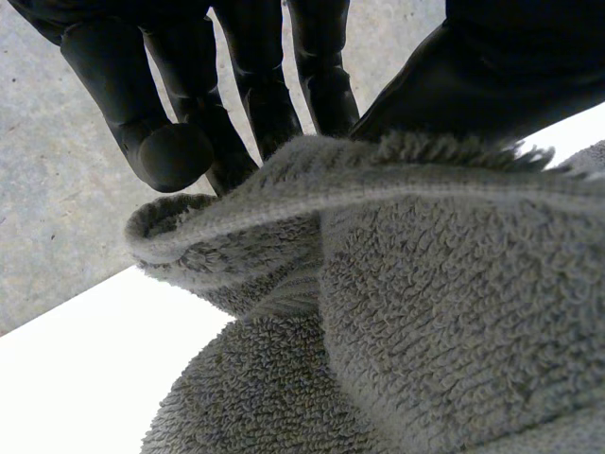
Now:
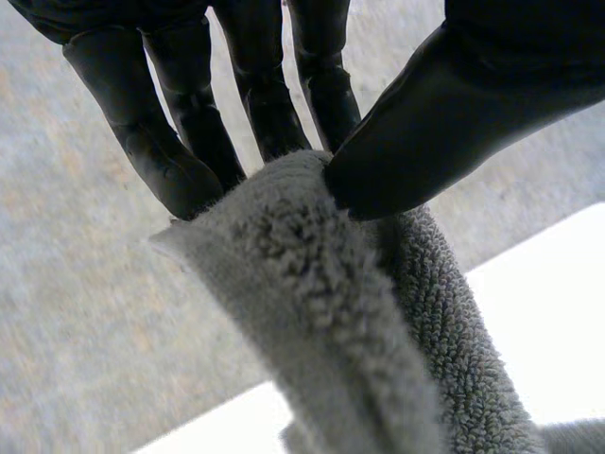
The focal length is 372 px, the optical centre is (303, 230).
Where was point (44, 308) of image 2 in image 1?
out of view
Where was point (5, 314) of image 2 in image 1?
out of view
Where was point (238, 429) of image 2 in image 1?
[75, 319]
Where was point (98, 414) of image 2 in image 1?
out of view
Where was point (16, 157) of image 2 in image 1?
out of view
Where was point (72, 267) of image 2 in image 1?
out of view
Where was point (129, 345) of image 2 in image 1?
out of view
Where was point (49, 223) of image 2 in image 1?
out of view
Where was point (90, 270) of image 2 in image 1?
out of view
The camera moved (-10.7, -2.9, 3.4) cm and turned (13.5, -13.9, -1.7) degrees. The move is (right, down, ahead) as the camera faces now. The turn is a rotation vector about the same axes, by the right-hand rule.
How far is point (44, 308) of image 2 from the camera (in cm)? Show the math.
Match in image 1: out of view, so can't triangulate
Depth ≈ 53.3 cm
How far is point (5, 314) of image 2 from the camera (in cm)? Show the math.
Match in image 1: out of view, so can't triangulate
Depth ≈ 52.1 cm
